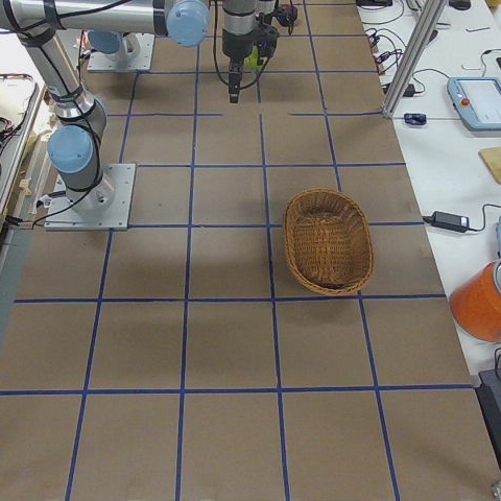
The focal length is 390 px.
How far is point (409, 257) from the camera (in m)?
1.12
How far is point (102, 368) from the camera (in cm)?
97.5
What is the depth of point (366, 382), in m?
0.95
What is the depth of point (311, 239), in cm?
113.5
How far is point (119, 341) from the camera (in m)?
1.01
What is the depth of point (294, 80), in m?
1.51
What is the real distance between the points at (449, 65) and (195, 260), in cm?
145.8
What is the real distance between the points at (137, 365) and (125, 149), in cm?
74.4
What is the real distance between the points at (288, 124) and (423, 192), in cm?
52.8
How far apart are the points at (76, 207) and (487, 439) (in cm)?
123.6
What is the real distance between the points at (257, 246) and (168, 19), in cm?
63.9
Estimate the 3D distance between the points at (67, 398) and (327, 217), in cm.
86.7
